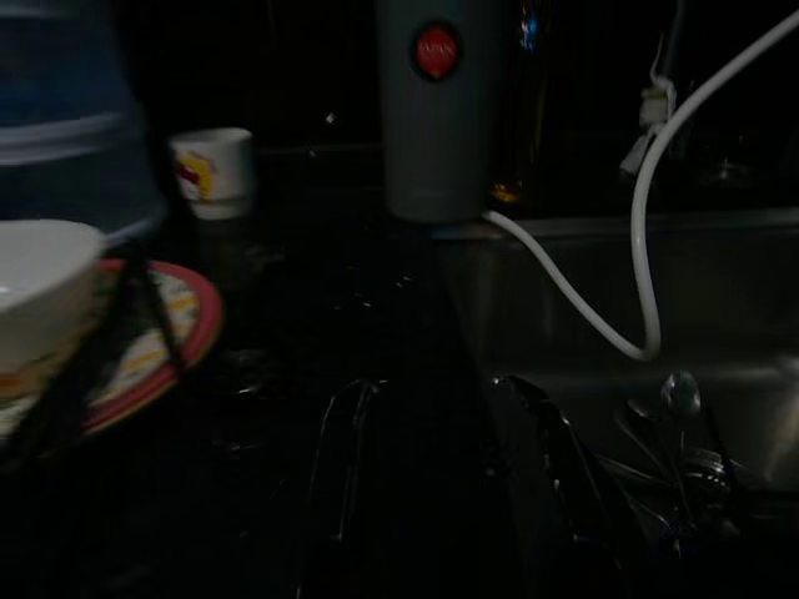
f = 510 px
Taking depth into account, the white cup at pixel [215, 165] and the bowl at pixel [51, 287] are 28.5 centimeters apart.
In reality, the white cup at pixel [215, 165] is 7.6 centimeters wide.
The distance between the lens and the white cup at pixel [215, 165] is 51.1 centimeters.
